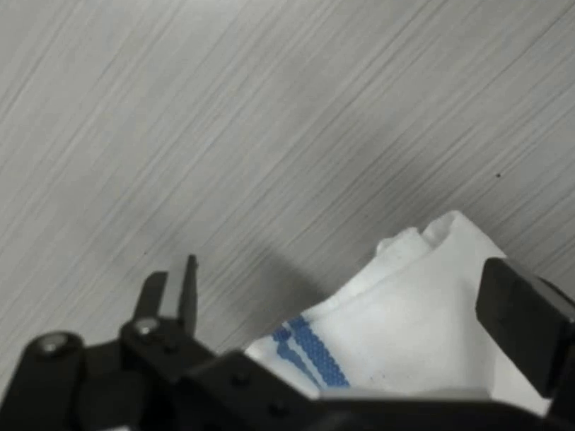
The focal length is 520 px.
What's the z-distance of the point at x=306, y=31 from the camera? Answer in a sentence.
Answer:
The distance between the lens and the point at x=306, y=31 is 7.6 inches.
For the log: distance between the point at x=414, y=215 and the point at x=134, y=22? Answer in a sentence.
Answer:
The 3D distance between the point at x=414, y=215 and the point at x=134, y=22 comes to 5.3 inches.
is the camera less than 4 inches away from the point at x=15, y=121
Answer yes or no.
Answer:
No
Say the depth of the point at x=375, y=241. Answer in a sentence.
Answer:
The range from the camera to the point at x=375, y=241 is 8.5 inches.
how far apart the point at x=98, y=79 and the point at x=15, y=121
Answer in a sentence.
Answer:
Measured point to point, the point at x=98, y=79 and the point at x=15, y=121 are 1.8 inches apart.
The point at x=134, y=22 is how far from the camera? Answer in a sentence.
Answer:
In camera coordinates, the point at x=134, y=22 has a depth of 7.8 inches.
